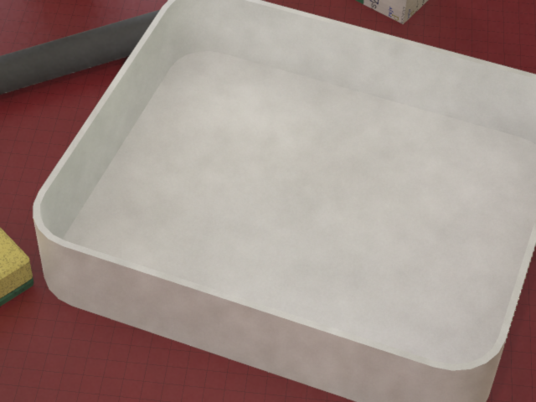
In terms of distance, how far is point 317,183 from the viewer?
2.648 feet

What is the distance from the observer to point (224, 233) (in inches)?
30.66

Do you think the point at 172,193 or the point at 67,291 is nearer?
the point at 67,291

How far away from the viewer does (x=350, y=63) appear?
84.6 centimetres

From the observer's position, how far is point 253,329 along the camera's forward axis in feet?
2.267

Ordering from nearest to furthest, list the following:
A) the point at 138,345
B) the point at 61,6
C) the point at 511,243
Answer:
the point at 138,345, the point at 511,243, the point at 61,6

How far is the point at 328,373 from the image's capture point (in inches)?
27.36

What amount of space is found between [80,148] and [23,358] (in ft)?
0.430

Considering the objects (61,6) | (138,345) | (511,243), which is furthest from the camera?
(61,6)

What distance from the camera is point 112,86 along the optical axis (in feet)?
2.570

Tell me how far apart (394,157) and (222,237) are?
13.1 centimetres

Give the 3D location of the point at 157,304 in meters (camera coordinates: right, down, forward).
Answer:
(-0.062, 0.058, 0.708)

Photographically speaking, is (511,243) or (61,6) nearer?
(511,243)

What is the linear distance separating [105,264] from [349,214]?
6.76 inches

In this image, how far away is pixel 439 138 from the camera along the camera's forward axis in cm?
83.6

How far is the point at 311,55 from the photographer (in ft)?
2.803

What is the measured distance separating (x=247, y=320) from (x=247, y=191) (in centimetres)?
13.5

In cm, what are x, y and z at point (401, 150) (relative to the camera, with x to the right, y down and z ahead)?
(8.8, -3.3, 82.8)

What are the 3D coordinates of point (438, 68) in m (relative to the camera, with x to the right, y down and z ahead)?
(0.111, -0.087, 0.821)

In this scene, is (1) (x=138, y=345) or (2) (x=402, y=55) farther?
(2) (x=402, y=55)

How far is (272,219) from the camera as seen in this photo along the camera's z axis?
0.787m

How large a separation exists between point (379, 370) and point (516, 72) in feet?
0.772

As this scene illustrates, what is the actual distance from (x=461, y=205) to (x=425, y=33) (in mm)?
165
